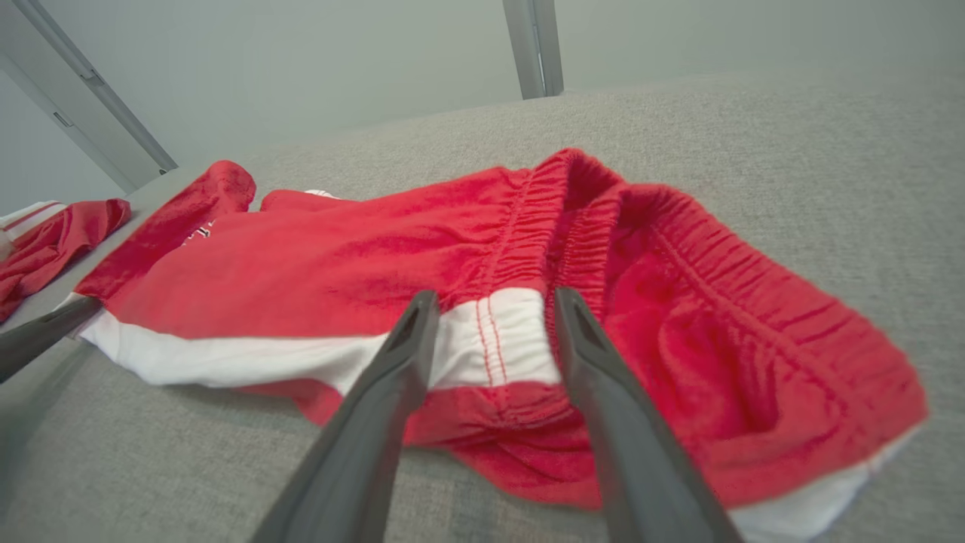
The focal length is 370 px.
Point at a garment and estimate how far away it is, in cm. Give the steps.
Location: (377, 249)
Opposite edges: (467, 464), (563, 150)
Span in pixels = √((563 - 467)² + (464 - 150)²) = 328 px
Real span ≈ 10.5 cm
Distance from the camera = focal length × real span / span in pixels = 370 × 10.5 / 328 = 11.8 cm
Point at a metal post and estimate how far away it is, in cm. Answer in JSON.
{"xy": [534, 46], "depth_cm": 57.6}
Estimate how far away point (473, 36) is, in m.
0.585
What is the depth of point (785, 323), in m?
0.080
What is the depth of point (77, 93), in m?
0.814
